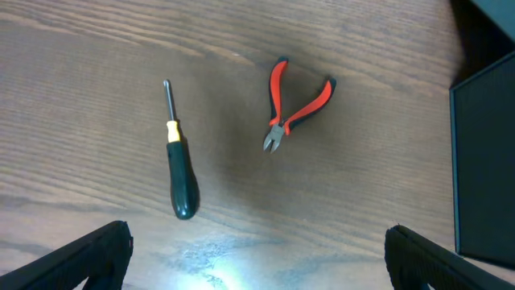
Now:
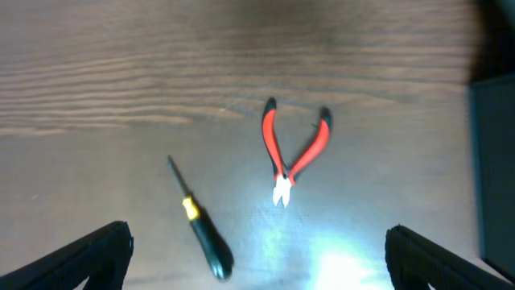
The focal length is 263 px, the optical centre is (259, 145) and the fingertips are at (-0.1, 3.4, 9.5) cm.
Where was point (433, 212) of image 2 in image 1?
[413, 195]
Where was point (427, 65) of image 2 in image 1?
[420, 67]
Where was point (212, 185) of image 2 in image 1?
[203, 118]
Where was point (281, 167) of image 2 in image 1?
[279, 114]
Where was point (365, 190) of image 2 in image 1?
[354, 158]
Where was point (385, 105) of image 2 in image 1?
[382, 89]
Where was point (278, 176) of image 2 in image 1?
[274, 121]
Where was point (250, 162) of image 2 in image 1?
[249, 107]
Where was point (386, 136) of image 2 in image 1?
[380, 114]
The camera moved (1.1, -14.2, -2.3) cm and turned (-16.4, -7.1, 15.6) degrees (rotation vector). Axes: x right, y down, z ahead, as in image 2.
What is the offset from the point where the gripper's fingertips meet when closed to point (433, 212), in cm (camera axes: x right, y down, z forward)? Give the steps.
Same point in image 1: (413, 195)
Lens distortion: small
Corrected for the turn = (413, 195) rotated by (16.4, 7.1, -15.6) degrees = (460, 69)
Shift in y = 69 - 212 = -143 px
Pixels from centre = 69 - 145 = -76 px
Depth = (focal length × move down - pixels from centre × move ahead) / shift = (263 × (-14.2) - (-76) × (-2.3)) / (-143) = (-3734.6 - 174.8) / (-143) = -3909.4 / (-143) = 27.3 cm
Right of the camera ≈ 18.3 cm
Down from the camera ≈ 7.0 cm
Offset = (right, down, depth) - fingertips = (18.3, 7.0, 27.3) - (-0.1, 3.4, 9.5) = (18.4, 3.6, 17.8) cm
Would the fingertips close on that exact spot? no
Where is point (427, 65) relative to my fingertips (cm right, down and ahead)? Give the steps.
Same point in image 1: (420, 67)
Lens distortion: small
Corrected for the turn = (420, 67) rotated by (16.4, 7.1, -15.6) degrees = (456, -99)
Shift in y = -99 - 65 = -164 px
Pixels from centre = -99 - 145 = -244 px
Depth = (focal length × move down - pixels from centre × move ahead) / shift = (263 × (-14.2) - (-244) × (-2.3)) / (-164) = (-3734.6 - 561.2) / (-164) = -4295.8 / (-164) = 26.2 cm
Right of the camera ≈ 17.0 cm
Down from the camera ≈ -8.1 cm
Offset = (right, down, depth) - fingertips = (17.0, -8.1, 26.2) - (-0.1, 3.4, 9.5) = (17.1, -11.5, 16.7) cm
Would the fingertips close on that exact spot? no
